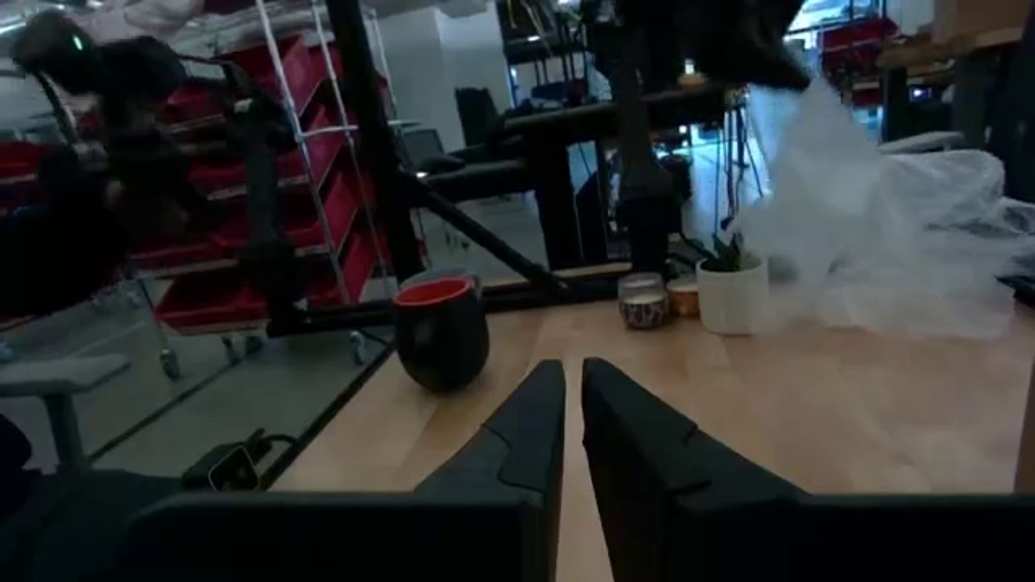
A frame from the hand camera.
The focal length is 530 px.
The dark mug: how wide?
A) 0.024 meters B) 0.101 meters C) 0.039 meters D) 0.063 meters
B
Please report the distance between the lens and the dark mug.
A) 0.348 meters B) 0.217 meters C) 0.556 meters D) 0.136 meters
C
